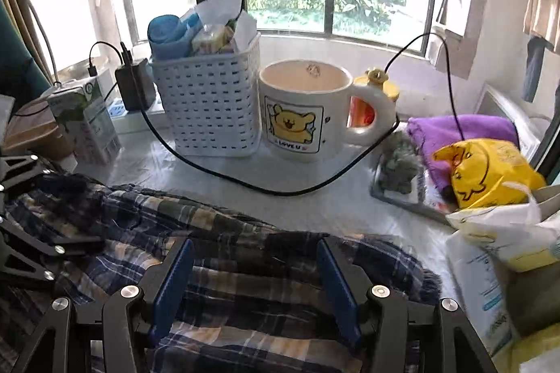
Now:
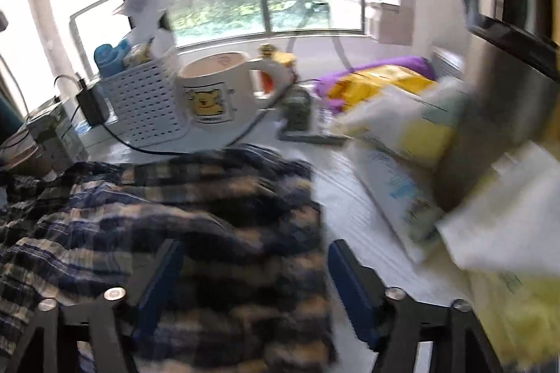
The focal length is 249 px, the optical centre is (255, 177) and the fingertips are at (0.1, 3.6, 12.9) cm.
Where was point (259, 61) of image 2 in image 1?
[365, 87]
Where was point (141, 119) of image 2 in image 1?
[199, 124]
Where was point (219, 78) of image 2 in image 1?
[318, 101]
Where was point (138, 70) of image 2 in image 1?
[210, 62]
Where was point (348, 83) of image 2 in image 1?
[463, 150]
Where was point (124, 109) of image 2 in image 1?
[180, 106]
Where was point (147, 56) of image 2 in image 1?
[227, 45]
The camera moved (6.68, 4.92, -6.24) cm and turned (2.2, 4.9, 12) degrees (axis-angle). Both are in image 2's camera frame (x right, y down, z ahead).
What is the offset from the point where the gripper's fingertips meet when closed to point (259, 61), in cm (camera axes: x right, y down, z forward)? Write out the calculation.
Same point in image 1: (365, 87)
Lens distortion: too large to triangulate
Estimated depth ~ 29.6 cm
Right of the camera ~ 0.6 cm
Down from the camera ~ -15.0 cm
From the fingertips = (right, down, depth) - fingertips = (0.6, -15.0, 29.6) - (0.1, 3.6, 12.9) = (0.5, -18.6, 16.7) cm
Would the fingertips close on that exact spot? no
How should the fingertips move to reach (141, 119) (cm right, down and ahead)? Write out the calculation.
Same point in image 1: (199, 124)
Lens distortion: too large to triangulate
Estimated depth ~ 30.4 cm
Right of the camera ~ -15.3 cm
Down from the camera ~ -7.8 cm
From the fingertips = (right, down, depth) - fingertips = (-15.3, -7.8, 30.4) - (0.1, 3.6, 12.9) = (-15.4, -11.4, 17.5) cm
Would the fingertips close on that exact spot? no
